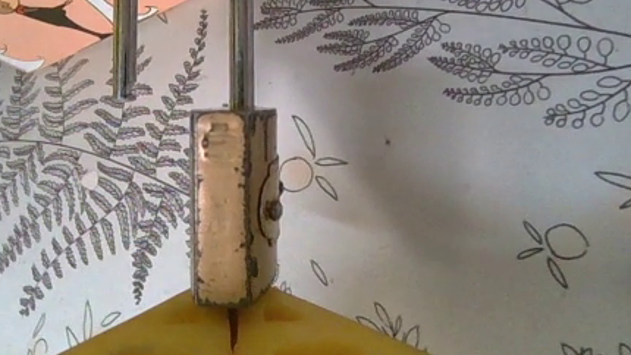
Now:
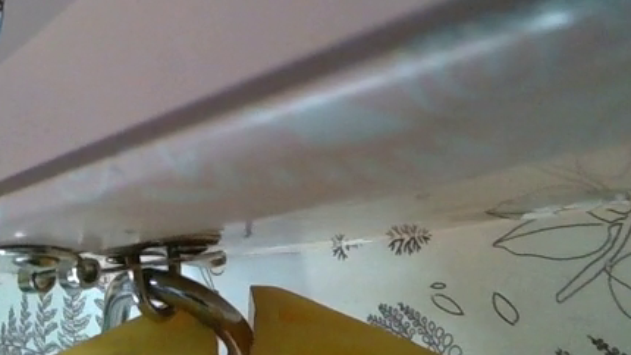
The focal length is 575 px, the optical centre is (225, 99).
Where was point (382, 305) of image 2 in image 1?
out of view
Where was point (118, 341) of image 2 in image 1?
on the gripper
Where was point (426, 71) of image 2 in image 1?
out of view
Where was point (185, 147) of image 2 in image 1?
out of view
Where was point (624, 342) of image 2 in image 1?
out of view
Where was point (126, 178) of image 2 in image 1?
out of view
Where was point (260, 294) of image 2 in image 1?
on the gripper
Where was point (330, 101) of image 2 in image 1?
out of view
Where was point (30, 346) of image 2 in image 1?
out of view
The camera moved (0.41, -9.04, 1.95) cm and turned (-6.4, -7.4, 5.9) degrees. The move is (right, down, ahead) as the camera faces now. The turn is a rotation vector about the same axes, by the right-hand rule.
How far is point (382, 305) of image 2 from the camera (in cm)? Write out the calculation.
Same point in image 1: out of view, so can't triangulate
Depth ≈ 11.4 cm
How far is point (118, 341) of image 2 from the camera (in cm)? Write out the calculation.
Same point in image 1: it moves with the camera, so can't triangulate
Depth ≈ 7.4 cm
